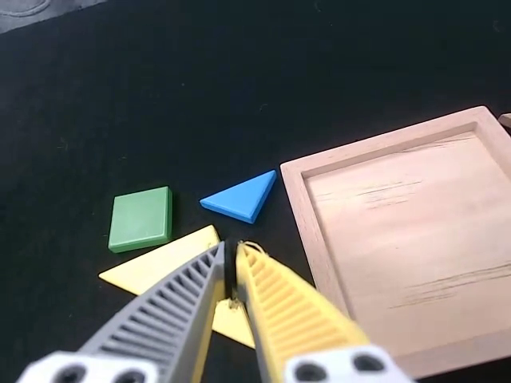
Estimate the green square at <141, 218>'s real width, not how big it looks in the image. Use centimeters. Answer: Somewhere near 3.5 centimeters.
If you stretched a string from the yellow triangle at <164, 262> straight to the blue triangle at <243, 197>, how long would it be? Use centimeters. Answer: About 5.4 centimeters apart.
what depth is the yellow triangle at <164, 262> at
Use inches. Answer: Roughly 7.4 inches.
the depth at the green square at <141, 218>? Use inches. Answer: That's 8.0 inches.
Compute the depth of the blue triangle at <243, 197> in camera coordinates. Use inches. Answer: 7.9 inches, roughly.
